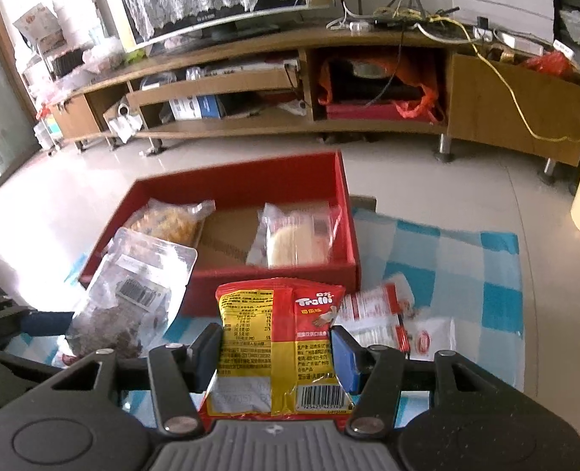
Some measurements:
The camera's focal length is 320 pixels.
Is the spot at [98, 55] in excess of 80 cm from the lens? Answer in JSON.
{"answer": true}
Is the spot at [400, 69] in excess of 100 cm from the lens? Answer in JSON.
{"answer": false}
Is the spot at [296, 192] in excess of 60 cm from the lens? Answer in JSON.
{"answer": false}
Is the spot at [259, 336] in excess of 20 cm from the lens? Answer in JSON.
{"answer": false}
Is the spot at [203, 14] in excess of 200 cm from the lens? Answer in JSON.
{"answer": false}
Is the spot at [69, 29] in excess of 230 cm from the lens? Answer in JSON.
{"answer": false}
